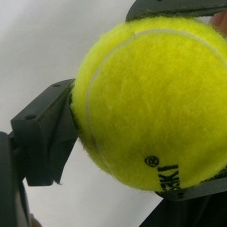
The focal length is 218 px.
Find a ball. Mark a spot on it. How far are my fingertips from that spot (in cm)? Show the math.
Where the fingertips would meet: at (154, 97), depth: about 10.8 cm
Ball: at (160, 101), depth: about 7.3 cm
Ahead = object depth - fingertip depth = 7.3 - 10.8 = -3.5 cm
Right of the fingertips: about 0.0 cm
Down from the fingertips: about 0.3 cm
Distance = sqrt(ahead^2 + right^2 + down^2) = sqrt((-3.5)^2 + 0.0^2 + 0.3^2) = 3.5 cm
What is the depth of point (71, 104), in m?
0.09
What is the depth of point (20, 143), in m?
0.07
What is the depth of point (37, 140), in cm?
7.3
